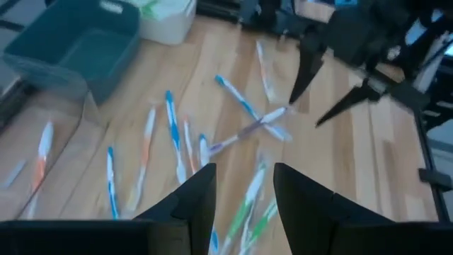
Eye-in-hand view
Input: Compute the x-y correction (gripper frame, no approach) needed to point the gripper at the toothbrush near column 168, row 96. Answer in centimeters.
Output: Move 12.1 cm left and 3.2 cm down.
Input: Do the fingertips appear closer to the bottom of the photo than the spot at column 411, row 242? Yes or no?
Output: No.
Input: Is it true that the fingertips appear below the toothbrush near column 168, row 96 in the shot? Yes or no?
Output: Yes.
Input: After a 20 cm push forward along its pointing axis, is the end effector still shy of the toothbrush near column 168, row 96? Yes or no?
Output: Yes.
